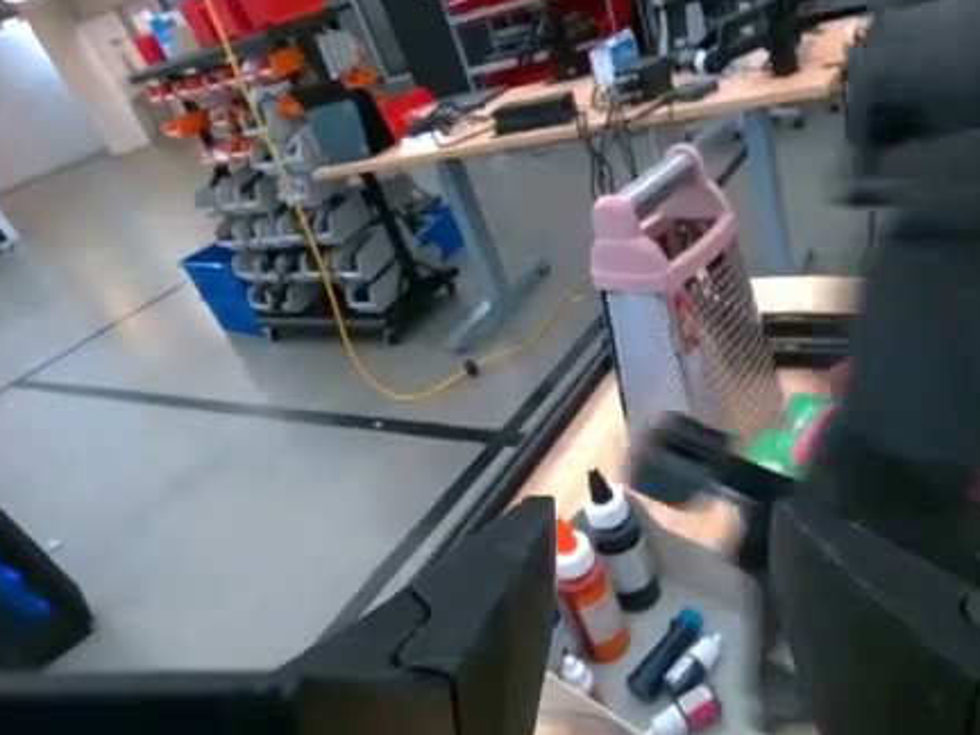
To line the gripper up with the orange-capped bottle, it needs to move 20 millimetres left.
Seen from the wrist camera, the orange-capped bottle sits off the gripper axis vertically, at 210 millimetres down.
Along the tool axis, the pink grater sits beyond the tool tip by 429 millimetres.
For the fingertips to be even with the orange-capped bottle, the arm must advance 295 millimetres.
